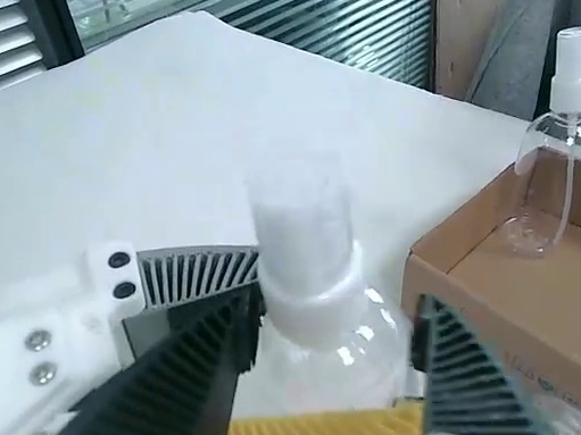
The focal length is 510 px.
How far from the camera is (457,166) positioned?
0.447m

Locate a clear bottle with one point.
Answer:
[360, 340]

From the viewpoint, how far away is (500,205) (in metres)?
0.368

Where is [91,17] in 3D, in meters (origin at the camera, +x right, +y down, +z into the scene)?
(-0.276, -0.278, 0.720)

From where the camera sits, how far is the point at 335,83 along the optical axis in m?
0.572

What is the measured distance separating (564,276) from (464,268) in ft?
0.217

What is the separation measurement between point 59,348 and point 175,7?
0.797 m

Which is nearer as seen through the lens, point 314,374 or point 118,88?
point 314,374

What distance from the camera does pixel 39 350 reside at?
0.362 feet

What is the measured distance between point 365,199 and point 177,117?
0.231 meters

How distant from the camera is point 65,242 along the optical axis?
0.406 metres

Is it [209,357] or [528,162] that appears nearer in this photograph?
[209,357]

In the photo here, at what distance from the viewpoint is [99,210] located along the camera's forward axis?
43.3cm

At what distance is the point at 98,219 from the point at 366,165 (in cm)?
23.4

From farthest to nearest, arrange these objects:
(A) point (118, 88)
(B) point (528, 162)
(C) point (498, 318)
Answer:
(A) point (118, 88)
(B) point (528, 162)
(C) point (498, 318)

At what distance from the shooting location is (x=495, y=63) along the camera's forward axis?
52.8cm

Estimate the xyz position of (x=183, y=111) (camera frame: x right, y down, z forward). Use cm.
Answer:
(-11.4, -11.3, 54.8)

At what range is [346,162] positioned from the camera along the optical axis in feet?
1.516
